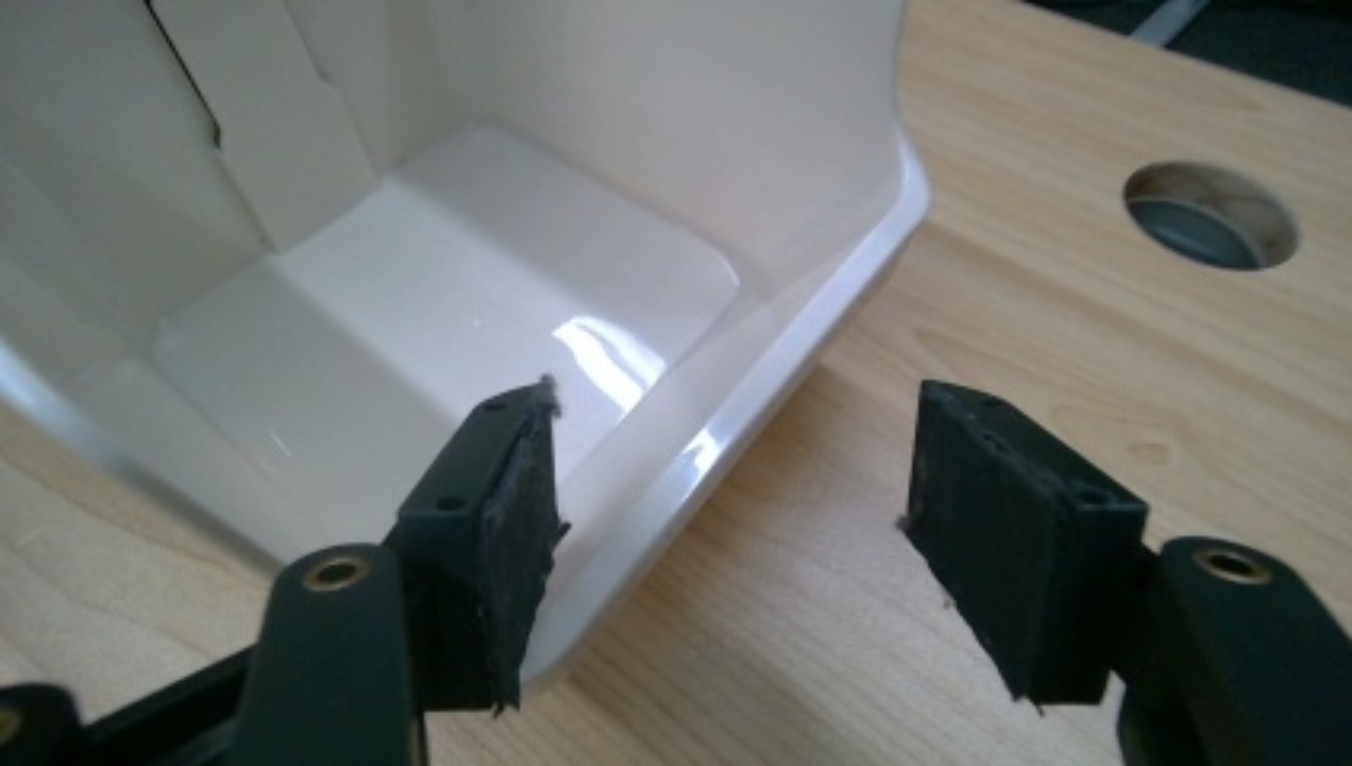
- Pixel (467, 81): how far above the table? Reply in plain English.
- Pixel (467, 81) is 0.8in above the table.
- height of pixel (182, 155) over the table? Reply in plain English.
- Relative to the table, the height of pixel (182, 155) is 1.5in.
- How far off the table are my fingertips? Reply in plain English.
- The tool tip's height over the table is 2.2in.
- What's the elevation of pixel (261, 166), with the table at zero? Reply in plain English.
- Pixel (261, 166) is 1.1in above the table.
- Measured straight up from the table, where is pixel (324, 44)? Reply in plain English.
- Pixel (324, 44) is 1.9in above the table.
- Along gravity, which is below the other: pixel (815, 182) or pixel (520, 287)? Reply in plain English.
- Of pixel (815, 182) and pixel (520, 287), pixel (520, 287) is lower.
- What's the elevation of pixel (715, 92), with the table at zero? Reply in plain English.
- Relative to the table, the height of pixel (715, 92) is 1.9in.
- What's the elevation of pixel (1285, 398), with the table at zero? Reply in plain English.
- Relative to the table, the height of pixel (1285, 398) is 0.0in.
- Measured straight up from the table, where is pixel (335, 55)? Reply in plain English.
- Measured up from the table, pixel (335, 55) is at 1.7in.
